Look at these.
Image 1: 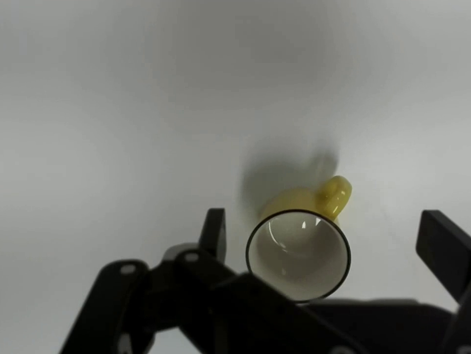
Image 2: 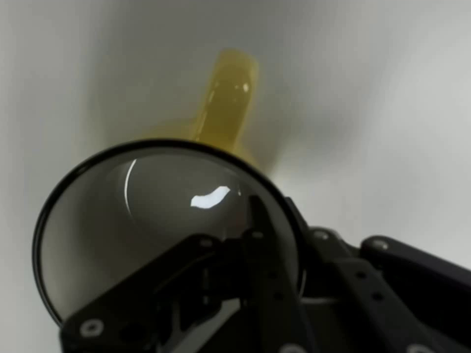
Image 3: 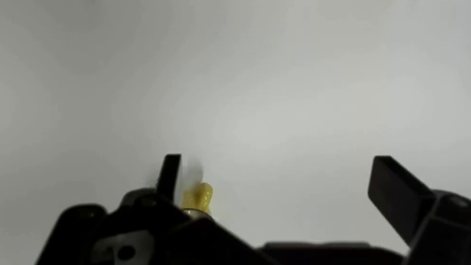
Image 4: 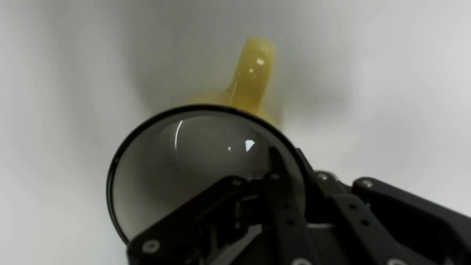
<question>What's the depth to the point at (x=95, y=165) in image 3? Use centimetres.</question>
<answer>57.0</answer>
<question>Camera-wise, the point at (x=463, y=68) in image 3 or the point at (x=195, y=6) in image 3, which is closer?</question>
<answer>point at (x=195, y=6) in image 3</answer>
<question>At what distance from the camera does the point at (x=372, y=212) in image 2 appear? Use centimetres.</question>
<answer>19.6</answer>
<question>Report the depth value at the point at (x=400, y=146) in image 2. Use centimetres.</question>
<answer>18.5</answer>
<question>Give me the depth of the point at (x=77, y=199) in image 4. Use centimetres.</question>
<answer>22.4</answer>
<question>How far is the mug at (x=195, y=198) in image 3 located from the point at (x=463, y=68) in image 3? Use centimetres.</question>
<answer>51.8</answer>
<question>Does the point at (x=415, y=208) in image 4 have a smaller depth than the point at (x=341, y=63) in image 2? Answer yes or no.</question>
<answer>yes</answer>
